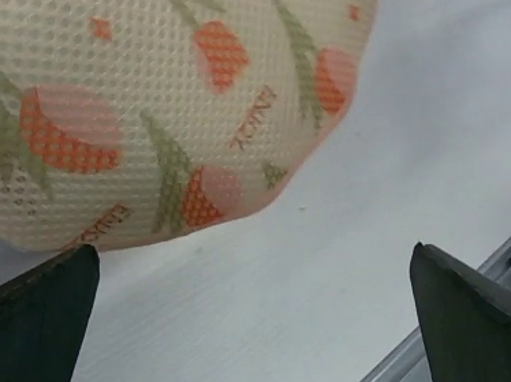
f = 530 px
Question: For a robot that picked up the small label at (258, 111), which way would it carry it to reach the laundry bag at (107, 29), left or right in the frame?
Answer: Left

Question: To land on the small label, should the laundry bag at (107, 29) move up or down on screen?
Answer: Down

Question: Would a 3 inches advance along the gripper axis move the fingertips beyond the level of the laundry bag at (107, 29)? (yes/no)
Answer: Yes

